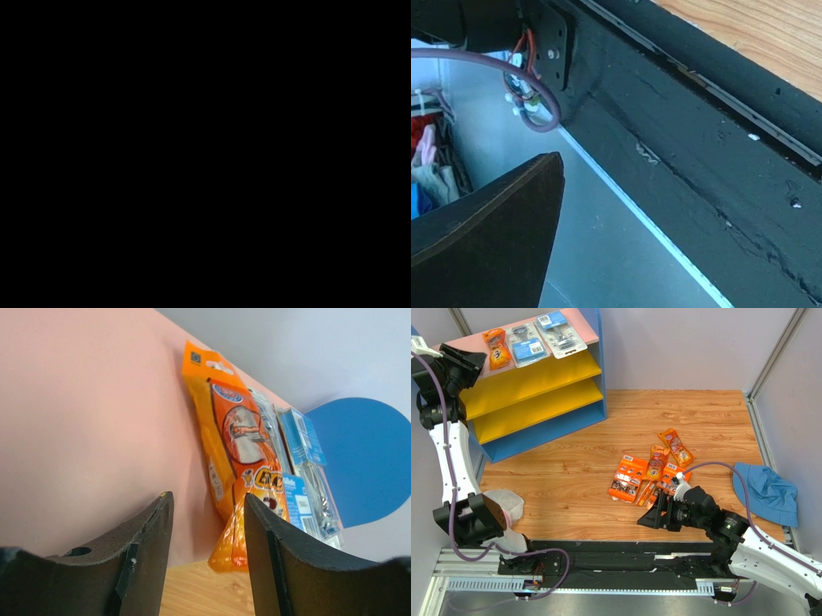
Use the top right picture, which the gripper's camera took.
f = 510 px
<question>Please report the distance between the lens and point (649,156). Report lengths in centimetres. A rough figure will do.</question>
<answer>37</answer>
<question>Give me the direct distance from point (514,114) to point (419,112). Report lengths in centimetres. A rough figure will do.</question>
<answer>30</answer>
<question>Point (451,304) further away than point (571,26)? (Y/N)</question>
<answer>N.</answer>
<question>Determine the distance from point (451,304) to point (649,156). Report lengths in centimetres. A rough figure will do.</question>
<answer>29</answer>
<question>farther from camera: point (591,143) or point (419,112)?</question>
<answer>point (419,112)</answer>
<question>What's the length of the vector from point (571,26) to point (591,143) (centimetres)? A rough figure will do.</question>
<answer>10</answer>
